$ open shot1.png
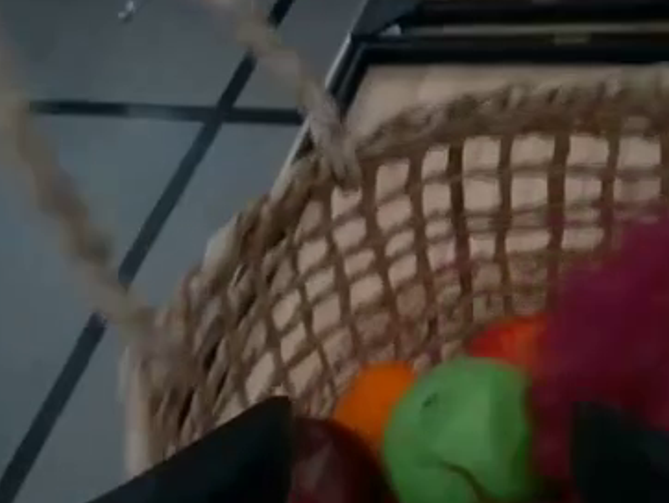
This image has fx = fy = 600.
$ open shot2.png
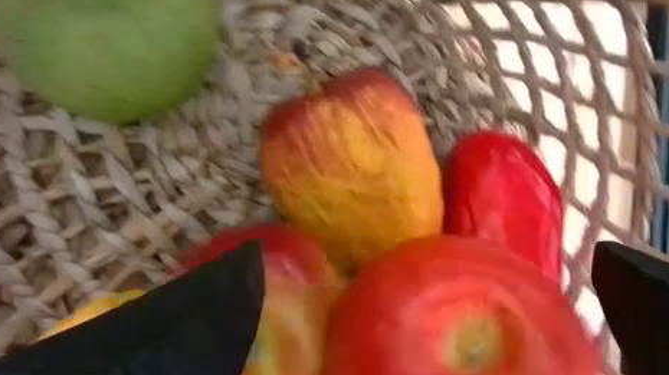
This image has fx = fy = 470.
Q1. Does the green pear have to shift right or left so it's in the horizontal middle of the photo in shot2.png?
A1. right

